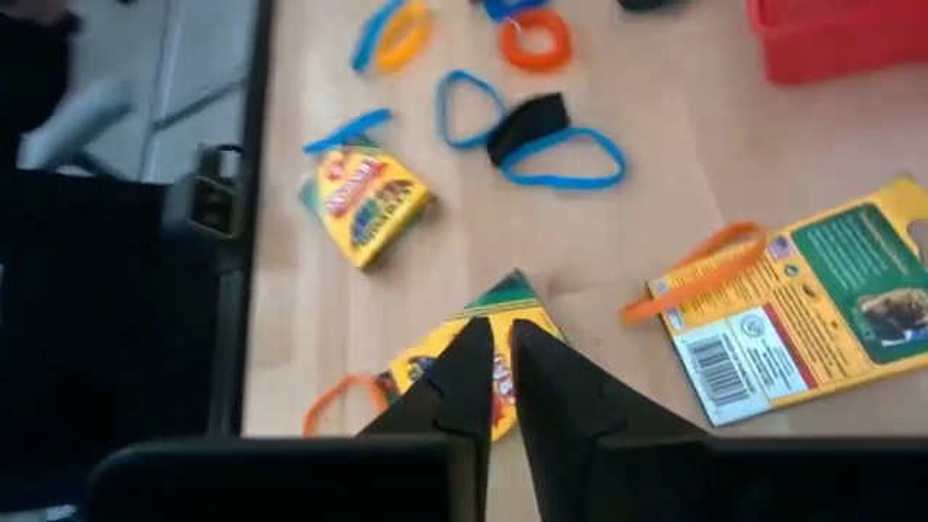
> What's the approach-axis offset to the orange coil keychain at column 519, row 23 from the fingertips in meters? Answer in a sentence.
The orange coil keychain at column 519, row 23 is 0.271m ahead.
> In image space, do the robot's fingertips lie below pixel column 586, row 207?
Yes.
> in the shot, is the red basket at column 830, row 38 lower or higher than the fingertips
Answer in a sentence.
The red basket at column 830, row 38 is higher in the shot.
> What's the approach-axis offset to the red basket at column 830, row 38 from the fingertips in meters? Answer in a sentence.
The red basket at column 830, row 38 is 0.127m ahead.
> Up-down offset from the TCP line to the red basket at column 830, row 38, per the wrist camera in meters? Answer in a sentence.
Move 0.074m up.
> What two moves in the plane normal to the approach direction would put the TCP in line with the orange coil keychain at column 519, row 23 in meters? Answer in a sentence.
It needs 0.030m to the right and 0.094m up.
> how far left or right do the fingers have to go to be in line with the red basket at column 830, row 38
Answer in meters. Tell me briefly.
From here, 0.148m to the right.
